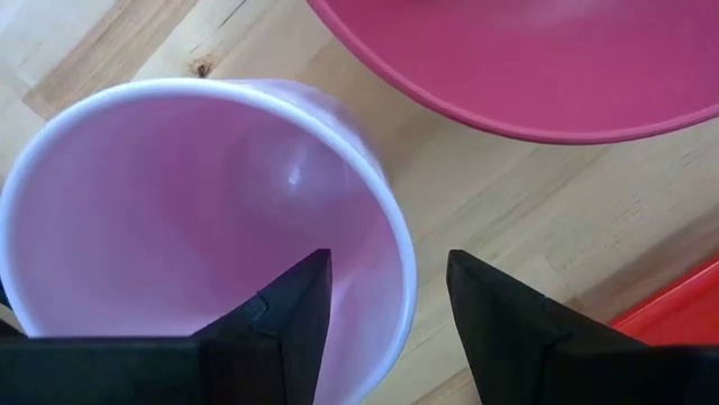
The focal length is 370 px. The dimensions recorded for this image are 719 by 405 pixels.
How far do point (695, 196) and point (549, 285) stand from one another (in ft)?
0.251

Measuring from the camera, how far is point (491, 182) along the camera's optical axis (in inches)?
6.52

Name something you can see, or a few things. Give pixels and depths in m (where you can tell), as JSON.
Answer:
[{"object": "pale pink cup", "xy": [169, 225], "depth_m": 0.128}, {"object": "wall", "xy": [398, 270]}]

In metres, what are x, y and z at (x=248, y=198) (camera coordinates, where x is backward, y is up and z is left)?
(-0.157, 0.003, 0.049)

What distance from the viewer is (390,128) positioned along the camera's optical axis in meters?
0.158

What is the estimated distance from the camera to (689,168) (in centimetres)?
16.3

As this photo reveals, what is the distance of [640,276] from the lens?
7.14 inches

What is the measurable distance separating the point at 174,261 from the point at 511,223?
14.4cm

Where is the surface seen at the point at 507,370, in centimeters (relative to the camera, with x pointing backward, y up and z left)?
(-7.2, -3.3, -2.9)

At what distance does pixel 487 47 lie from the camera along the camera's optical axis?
11.9 cm

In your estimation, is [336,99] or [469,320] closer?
[469,320]

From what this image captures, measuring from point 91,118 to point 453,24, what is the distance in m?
0.111

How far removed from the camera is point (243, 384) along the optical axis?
47 millimetres

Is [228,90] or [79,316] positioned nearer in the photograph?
[228,90]

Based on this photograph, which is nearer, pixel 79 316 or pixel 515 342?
pixel 515 342

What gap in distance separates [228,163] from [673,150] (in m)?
0.194

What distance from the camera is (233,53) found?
0.484ft

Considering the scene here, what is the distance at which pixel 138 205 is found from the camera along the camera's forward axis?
0.112 metres
